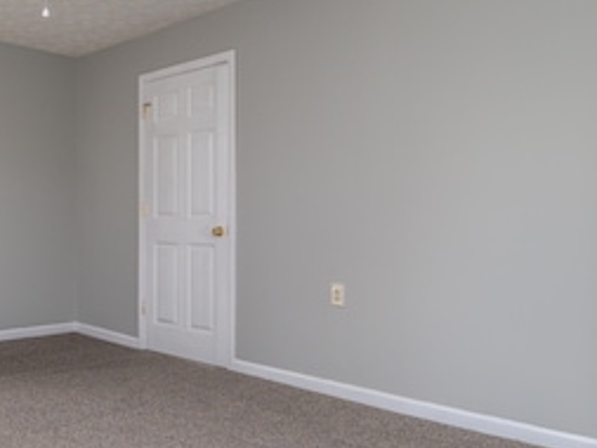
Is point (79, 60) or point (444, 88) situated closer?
point (444, 88)

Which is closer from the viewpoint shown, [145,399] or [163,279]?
[145,399]

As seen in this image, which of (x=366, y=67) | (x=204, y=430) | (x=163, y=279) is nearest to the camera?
(x=204, y=430)

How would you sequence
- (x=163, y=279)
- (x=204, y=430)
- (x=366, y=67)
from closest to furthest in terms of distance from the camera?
(x=204, y=430)
(x=366, y=67)
(x=163, y=279)

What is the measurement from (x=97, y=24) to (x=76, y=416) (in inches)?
111

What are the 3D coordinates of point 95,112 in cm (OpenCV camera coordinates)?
(-170, -94, 559)

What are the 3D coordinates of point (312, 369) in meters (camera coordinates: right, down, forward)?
(0.05, 0.85, 4.15)

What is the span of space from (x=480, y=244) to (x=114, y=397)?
2.06 m

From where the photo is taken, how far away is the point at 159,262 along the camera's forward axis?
5.11 m

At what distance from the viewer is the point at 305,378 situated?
417cm

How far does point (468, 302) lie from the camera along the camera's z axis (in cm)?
355

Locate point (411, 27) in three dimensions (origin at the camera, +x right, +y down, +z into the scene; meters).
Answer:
(0.55, -1.01, 3.74)

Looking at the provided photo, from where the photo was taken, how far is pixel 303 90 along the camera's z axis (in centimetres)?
419

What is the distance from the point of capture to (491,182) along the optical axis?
11.4 ft

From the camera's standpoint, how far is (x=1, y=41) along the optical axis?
5155 mm

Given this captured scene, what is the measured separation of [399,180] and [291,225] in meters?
0.77

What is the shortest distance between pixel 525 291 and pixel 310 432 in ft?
3.82

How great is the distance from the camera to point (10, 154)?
5303 millimetres

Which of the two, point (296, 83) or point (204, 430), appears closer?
point (204, 430)

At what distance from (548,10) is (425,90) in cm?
64

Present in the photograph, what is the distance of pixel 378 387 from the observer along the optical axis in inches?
152

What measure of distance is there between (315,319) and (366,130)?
1121 mm

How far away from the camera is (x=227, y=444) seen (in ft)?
10.1
